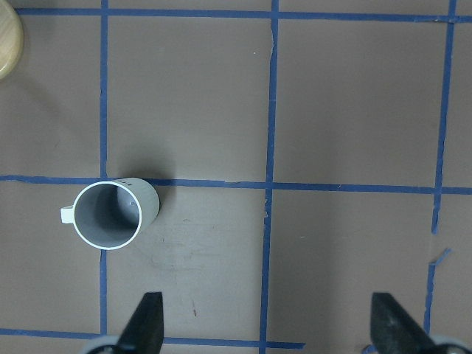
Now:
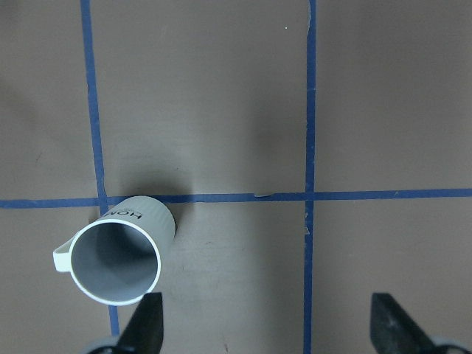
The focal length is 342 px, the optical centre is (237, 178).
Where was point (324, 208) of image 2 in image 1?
[280, 196]
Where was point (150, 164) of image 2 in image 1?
[143, 152]
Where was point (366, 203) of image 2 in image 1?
[315, 193]
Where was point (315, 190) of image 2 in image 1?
[273, 181]
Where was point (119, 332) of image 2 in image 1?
[106, 294]
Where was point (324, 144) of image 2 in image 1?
[282, 143]
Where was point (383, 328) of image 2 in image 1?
on the gripper
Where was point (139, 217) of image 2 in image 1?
[129, 184]
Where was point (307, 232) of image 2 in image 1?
[266, 215]
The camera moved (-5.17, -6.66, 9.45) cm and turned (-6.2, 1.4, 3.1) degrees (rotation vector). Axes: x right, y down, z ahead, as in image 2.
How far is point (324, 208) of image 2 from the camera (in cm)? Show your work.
In image 1: (280, 196)
Lens distortion: small
Without the rotation = (280, 196) rotated by (6.2, -1.4, -3.1) degrees = (271, 157)
Parallax in x = 271 - 324 = -53 px
Pixels from centre = 271 - 237 = 34 px
Depth = (focal length * move right - pixels from centre * move ahead) / parallax = (342 * (-5.17) - 34 * 9.45) / (-53) = (-1768.14 - 321.3) / (-53) = -2089.44 / (-53) = 39.4 cm
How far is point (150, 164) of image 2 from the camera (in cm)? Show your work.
In image 1: (143, 152)
Lens distortion: small
Without the rotation = (143, 152) rotated by (6.2, -1.4, -3.1) degrees = (130, 120)
Parallax in y = 120 - 164 = -44 px
Pixels from centre = 120 - 178 = -58 px
Depth = (focal length * move down - pixels from centre * move ahead) / parallax = (342 * (-6.66) - (-58) * 9.45) / (-44) = (-2277.72 - (-548.1)) / (-44) = -1729.62 / (-44) = 39.3 cm
